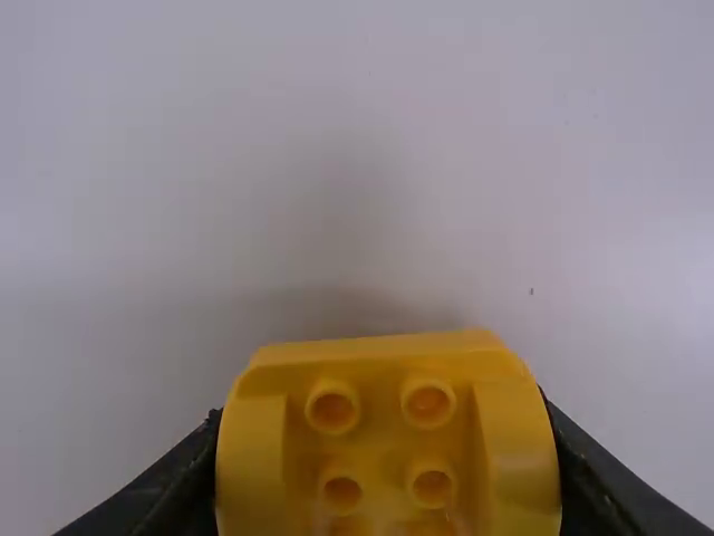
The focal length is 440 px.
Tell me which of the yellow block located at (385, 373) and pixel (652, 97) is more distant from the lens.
Pixel (652, 97).

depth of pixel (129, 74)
91 millimetres.

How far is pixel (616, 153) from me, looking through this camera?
101 millimetres.

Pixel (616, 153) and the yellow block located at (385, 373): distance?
76 millimetres.

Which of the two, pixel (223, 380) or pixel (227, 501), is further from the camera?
Pixel (223, 380).

